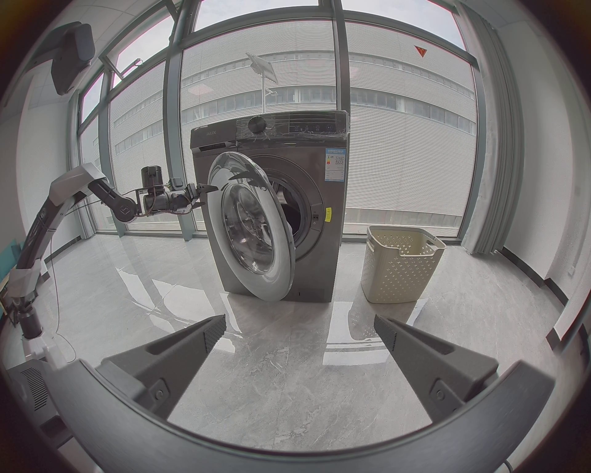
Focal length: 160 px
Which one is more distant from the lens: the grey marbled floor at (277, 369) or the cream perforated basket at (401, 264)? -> the cream perforated basket
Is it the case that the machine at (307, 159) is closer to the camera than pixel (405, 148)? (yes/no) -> yes
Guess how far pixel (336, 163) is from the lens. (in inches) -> 19 inches
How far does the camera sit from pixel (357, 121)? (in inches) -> 38 inches
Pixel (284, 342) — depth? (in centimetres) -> 59 centimetres
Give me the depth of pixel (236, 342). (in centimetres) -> 58 centimetres
